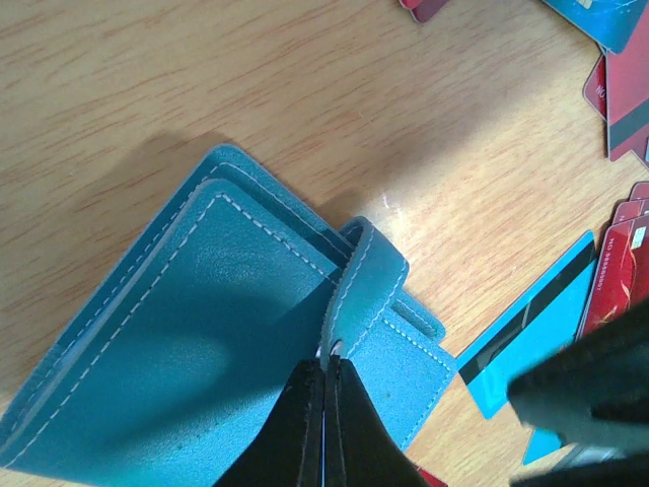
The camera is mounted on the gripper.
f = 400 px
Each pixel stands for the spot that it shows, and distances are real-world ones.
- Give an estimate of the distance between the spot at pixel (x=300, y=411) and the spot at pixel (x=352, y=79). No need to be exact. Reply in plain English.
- Going straight from the spot at pixel (x=300, y=411) to the spot at pixel (x=352, y=79) covers 8 centimetres.
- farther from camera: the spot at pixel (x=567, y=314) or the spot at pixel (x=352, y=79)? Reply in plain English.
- Of the spot at pixel (x=567, y=314) and the spot at pixel (x=352, y=79), the more distant from the viewpoint is the spot at pixel (x=567, y=314).
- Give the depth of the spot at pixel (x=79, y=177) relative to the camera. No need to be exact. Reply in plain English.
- The spot at pixel (x=79, y=177) lies at roughly 8 centimetres from the camera.
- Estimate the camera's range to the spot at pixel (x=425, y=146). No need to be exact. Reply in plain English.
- The spot at pixel (x=425, y=146) appears at a camera distance of 12 centimetres.
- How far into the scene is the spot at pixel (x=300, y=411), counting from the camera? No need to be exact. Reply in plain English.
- The camera's distance to the spot at pixel (x=300, y=411) comes out to 7 centimetres.
